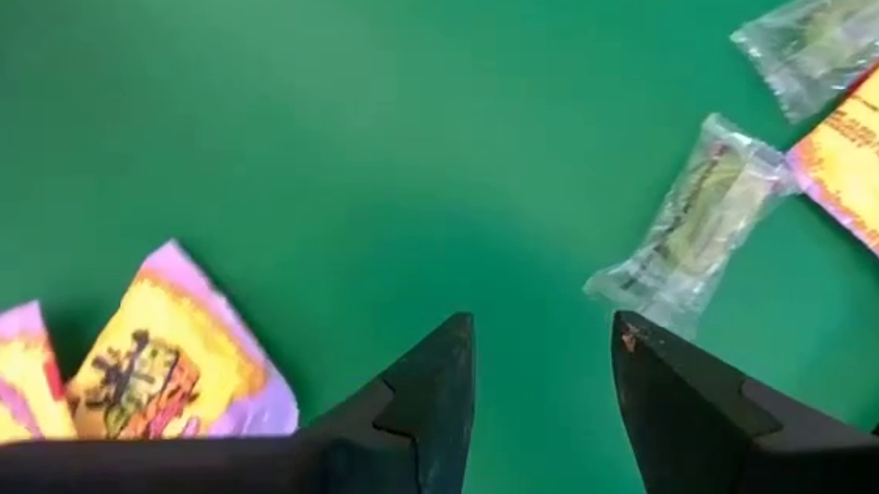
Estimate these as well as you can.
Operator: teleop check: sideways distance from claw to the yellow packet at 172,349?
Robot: left 11.0 centimeters
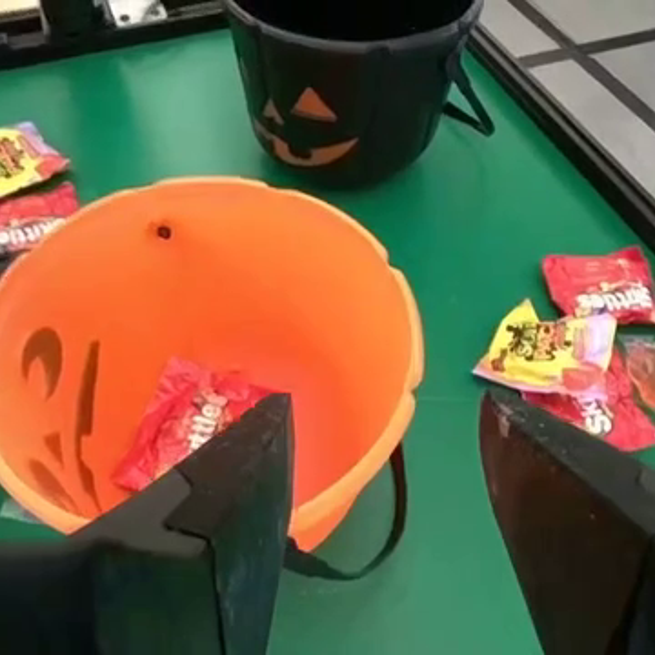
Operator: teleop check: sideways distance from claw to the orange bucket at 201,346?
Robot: left 8.5 centimeters
